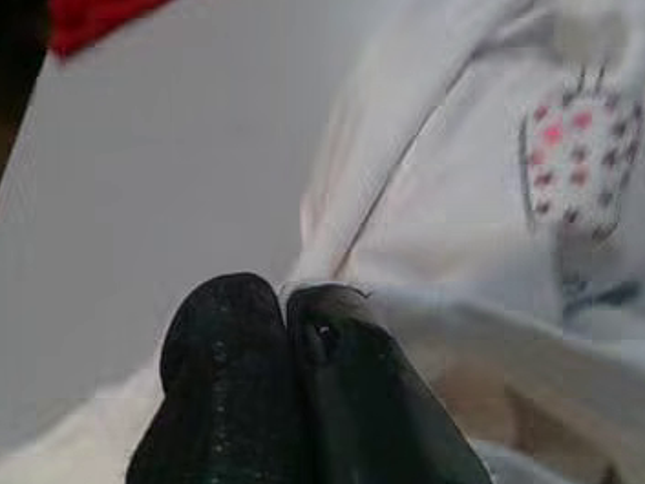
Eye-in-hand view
<question>To tow the star-print pocket further from the centre of the photo, which side of it should the rope be tied to, right or left?</question>
<answer>right</answer>
<question>If the camera pans right, does the star-print pocket leave the frame earlier or later than whatever is at the centre right now?</question>
<answer>later</answer>
